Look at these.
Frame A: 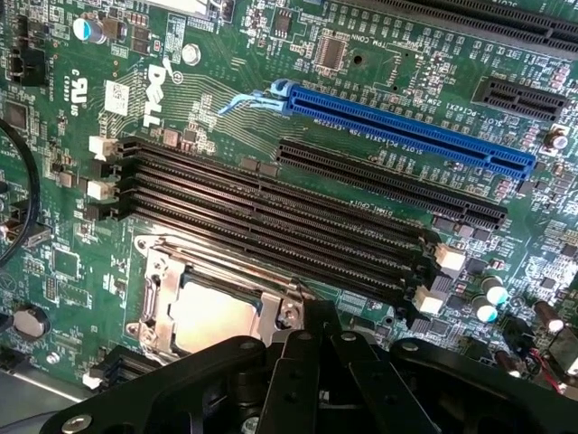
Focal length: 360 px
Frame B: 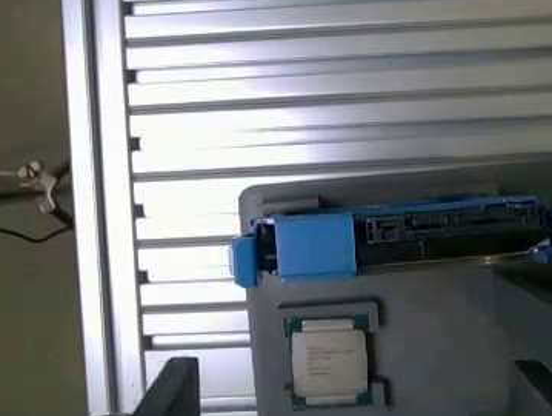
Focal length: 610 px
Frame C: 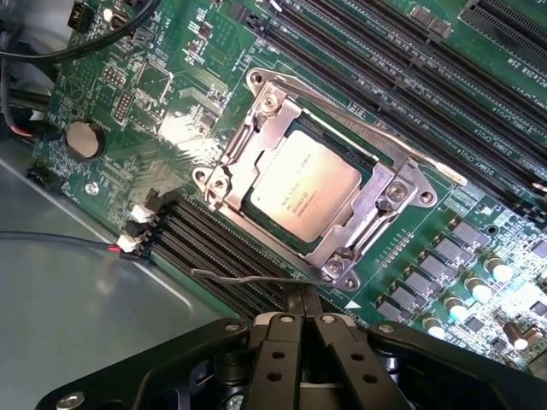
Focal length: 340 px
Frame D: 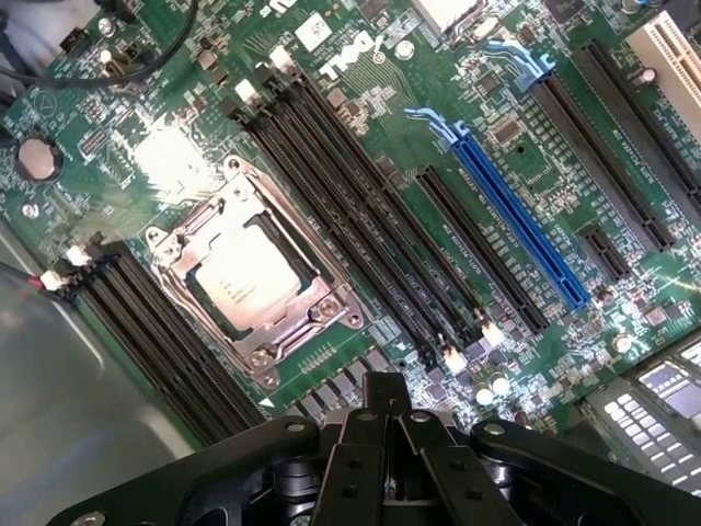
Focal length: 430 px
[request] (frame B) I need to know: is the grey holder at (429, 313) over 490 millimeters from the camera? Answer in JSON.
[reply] {"answer": false}
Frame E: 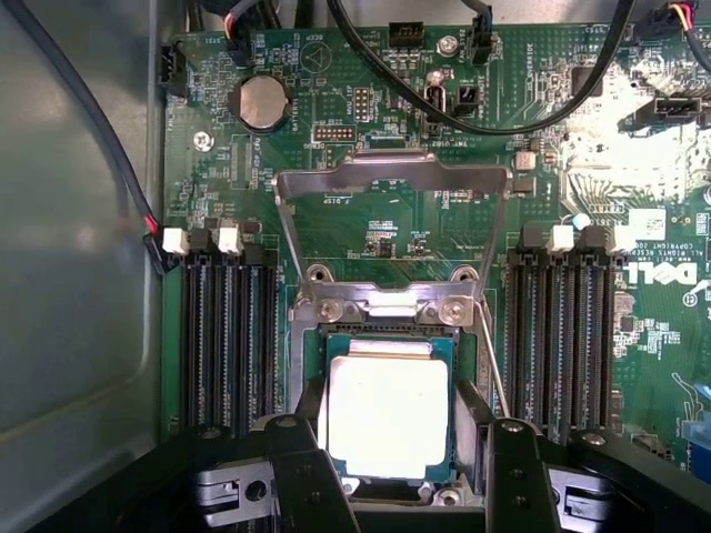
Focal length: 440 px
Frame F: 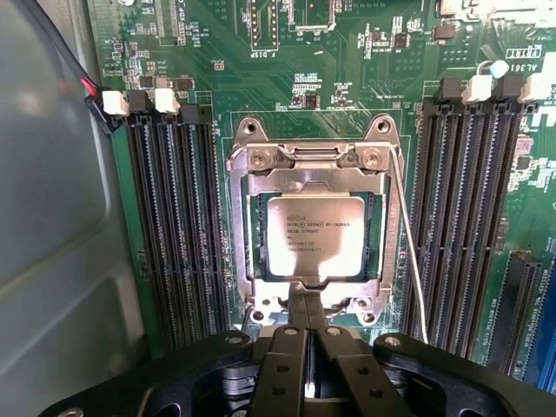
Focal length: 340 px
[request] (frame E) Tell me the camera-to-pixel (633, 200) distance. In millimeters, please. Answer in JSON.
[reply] {"answer_mm": 160}
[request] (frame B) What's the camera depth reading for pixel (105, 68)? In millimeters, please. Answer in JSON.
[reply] {"answer_mm": 363}
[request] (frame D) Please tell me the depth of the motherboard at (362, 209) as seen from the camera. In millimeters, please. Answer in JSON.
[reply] {"answer_mm": 199}
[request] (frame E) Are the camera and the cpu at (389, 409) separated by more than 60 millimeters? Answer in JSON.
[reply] {"answer": true}
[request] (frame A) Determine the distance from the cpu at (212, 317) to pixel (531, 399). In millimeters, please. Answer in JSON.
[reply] {"answer_mm": 134}
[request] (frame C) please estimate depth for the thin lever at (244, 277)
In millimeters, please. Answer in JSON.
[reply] {"answer_mm": 182}
